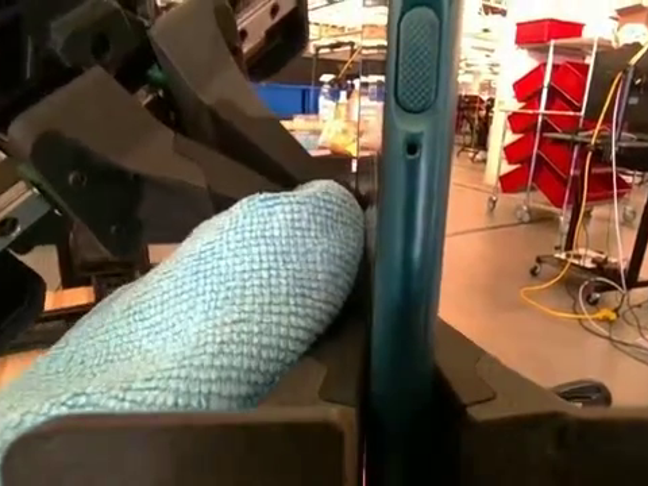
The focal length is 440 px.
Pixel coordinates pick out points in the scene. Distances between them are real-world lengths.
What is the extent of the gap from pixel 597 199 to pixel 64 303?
3462 millimetres

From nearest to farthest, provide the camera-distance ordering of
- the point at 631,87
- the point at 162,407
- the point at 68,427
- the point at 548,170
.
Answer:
the point at 68,427
the point at 162,407
the point at 631,87
the point at 548,170

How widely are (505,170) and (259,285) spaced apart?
4880 mm

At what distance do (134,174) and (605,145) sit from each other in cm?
299.4

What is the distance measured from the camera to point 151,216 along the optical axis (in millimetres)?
135

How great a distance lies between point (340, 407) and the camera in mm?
58

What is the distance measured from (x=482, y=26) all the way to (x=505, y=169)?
1466mm

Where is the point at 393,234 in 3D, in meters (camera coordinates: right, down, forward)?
(0.011, -0.001, 0.068)

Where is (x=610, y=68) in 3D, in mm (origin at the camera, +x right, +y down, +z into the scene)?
(1838, -1119, 2712)

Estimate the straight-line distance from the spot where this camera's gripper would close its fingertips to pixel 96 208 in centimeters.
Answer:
8.9

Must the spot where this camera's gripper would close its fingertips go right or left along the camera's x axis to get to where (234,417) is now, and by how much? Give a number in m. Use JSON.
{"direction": "left", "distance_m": 0.022}

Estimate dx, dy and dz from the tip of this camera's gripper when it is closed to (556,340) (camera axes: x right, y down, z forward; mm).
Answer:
(1228, 504, 2171)

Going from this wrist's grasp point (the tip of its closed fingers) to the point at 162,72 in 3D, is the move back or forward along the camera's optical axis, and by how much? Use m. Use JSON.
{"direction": "forward", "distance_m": 0.030}

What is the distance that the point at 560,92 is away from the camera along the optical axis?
147.82 inches

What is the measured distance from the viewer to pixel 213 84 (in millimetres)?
139

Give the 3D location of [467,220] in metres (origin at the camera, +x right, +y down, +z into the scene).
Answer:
(1.400, -0.216, 4.212)

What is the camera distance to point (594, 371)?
6.619ft

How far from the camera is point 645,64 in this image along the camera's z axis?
2.482m

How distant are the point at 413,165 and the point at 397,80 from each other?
0.013m

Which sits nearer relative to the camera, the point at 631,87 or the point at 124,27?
the point at 124,27

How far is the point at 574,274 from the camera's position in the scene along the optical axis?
9.757 ft

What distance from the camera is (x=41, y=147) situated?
0.389 feet

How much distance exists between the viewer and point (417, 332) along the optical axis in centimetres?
7.0

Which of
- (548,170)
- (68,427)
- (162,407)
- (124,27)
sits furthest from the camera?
(548,170)

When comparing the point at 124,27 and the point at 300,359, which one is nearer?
the point at 300,359

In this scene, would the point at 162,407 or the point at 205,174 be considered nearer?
the point at 162,407
